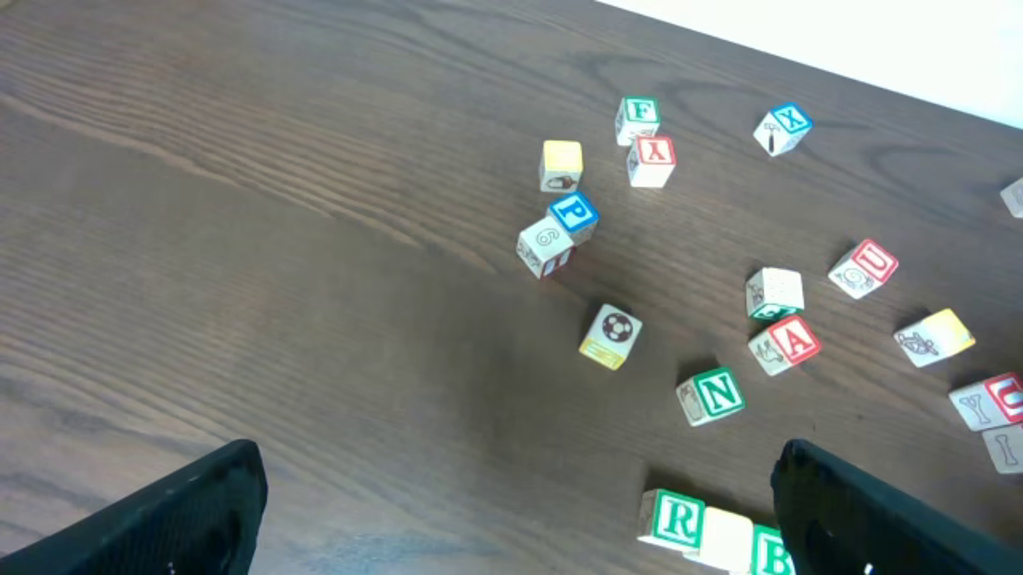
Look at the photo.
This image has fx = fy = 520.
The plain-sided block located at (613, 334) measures 2.9 cm across.
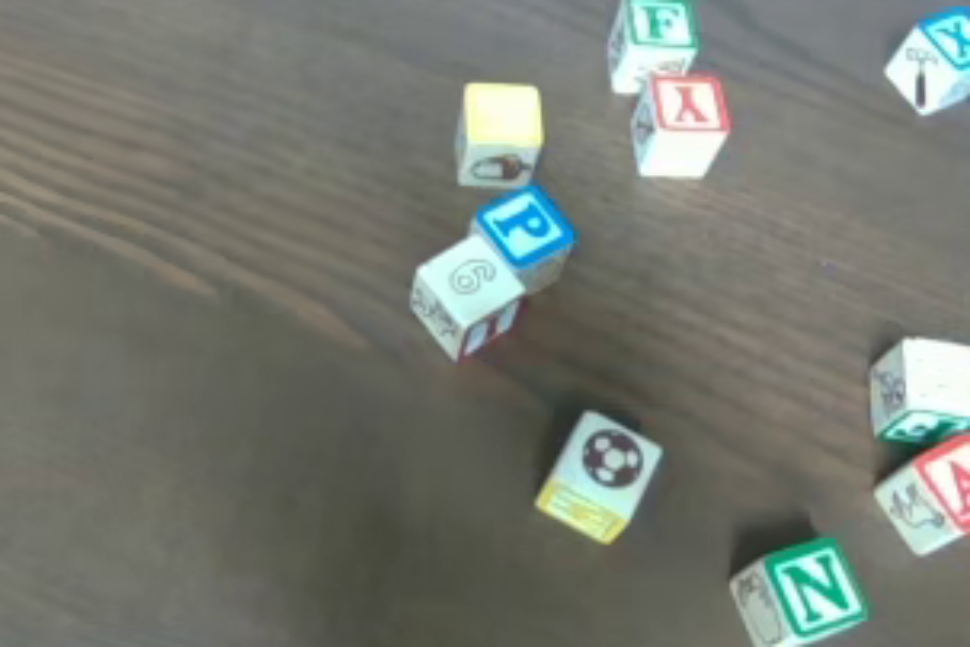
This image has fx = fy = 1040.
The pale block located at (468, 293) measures 3.7 cm across.
